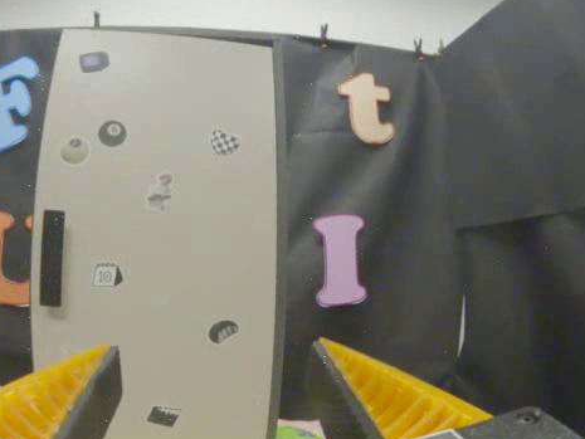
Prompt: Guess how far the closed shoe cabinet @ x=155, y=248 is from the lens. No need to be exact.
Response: About 2 feet

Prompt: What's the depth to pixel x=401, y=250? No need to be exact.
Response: About 4 feet

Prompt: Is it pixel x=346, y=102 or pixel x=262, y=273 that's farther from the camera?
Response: Pixel x=346, y=102

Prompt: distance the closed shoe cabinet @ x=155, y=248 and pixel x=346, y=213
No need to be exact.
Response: About 3 feet

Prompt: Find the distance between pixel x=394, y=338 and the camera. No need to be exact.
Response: About 4 feet

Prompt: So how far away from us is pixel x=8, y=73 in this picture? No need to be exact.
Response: About 3 feet

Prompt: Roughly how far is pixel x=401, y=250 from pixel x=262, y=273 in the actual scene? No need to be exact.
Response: About 3 feet

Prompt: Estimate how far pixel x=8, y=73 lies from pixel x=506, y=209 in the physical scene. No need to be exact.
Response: About 5 feet

